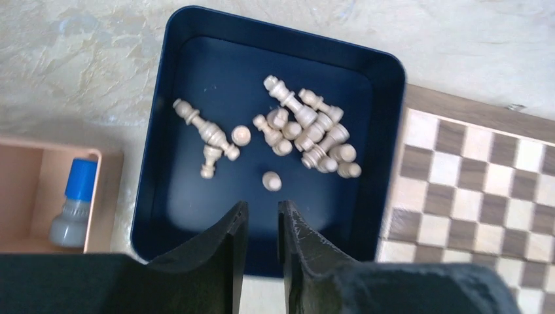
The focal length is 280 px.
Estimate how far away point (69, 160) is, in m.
0.231
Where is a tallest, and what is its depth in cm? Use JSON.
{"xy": [288, 99], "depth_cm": 24.5}
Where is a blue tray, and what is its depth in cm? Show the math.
Location: (393, 137)
Edge pixels: (247, 274), (291, 28)
Span in pixels = sqrt((291 - 247)**2 + (274 - 28)**2) = 250 px
Real span ~ 18.5 cm
Distance from the camera = focal length * real span / span in pixels = 280 * 18.5 / 250 = 20.7 cm
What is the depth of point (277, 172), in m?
0.260
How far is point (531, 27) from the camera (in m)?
0.304
